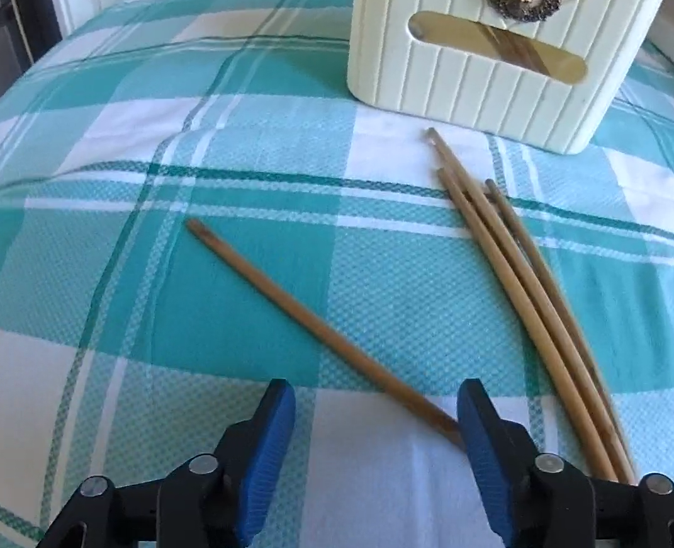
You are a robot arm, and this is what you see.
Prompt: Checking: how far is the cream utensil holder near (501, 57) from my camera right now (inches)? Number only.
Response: 6.6

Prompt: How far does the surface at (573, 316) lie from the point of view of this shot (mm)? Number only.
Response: 136

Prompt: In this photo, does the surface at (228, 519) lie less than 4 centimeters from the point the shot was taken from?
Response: no

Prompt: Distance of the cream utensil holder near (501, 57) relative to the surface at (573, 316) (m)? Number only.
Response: 0.135

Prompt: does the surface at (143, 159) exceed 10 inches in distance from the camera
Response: no

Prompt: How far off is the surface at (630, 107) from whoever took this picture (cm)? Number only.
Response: 26.1

